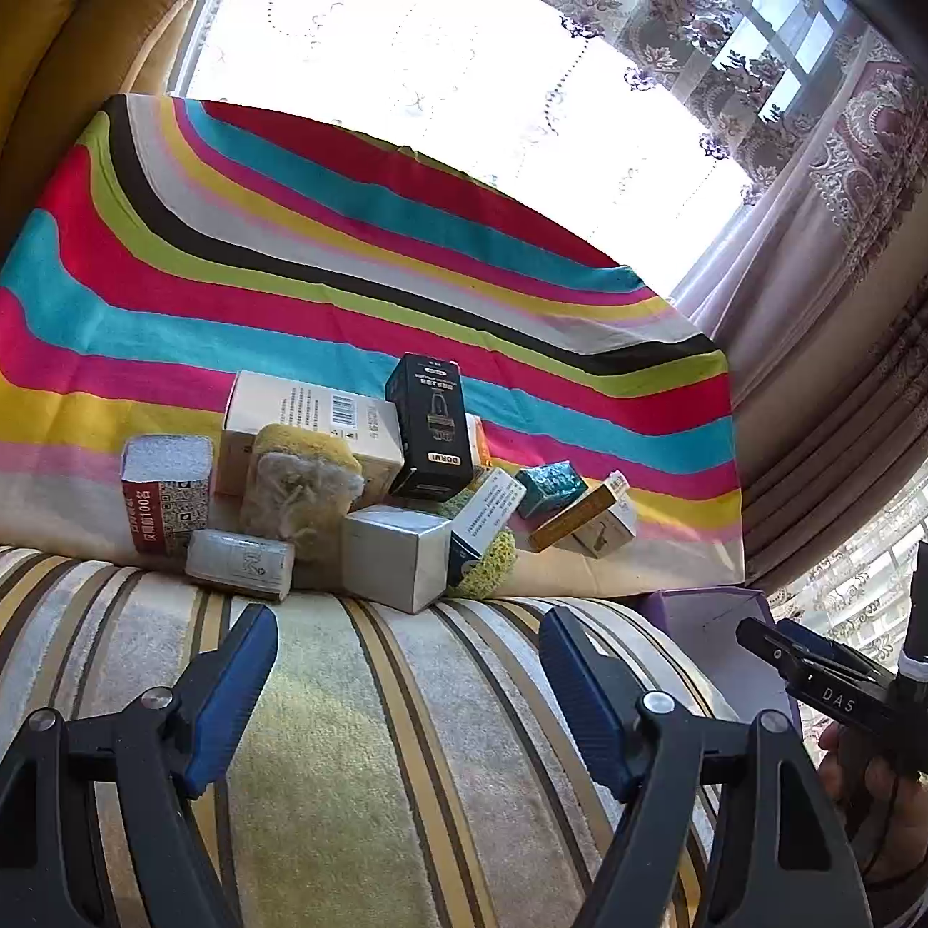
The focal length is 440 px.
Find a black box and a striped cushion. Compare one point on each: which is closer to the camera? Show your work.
Black box: pixel (422, 387), depth ≈ 25.7 cm
Striped cushion: pixel (407, 781), depth ≈ 11.2 cm
Compare the depths: 11.2 < 25.7
Answer: striped cushion
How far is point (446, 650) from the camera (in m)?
0.17
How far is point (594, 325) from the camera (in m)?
0.63
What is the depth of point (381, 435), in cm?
24.1
